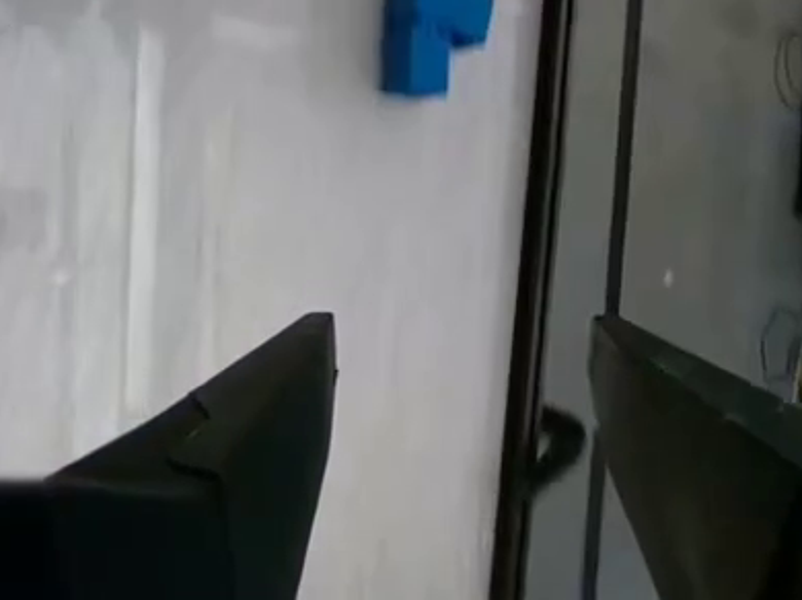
Looking at the picture, what's the actual width of the blue block at [416, 48]?
A. 1.6 cm B. 6.6 cm C. 2.5 cm D. 4.1 cm
D
Give the depth of the blue block at [416, 48] relative to the camera.
A. 9.3 cm B. 19.7 cm C. 41.6 cm
C
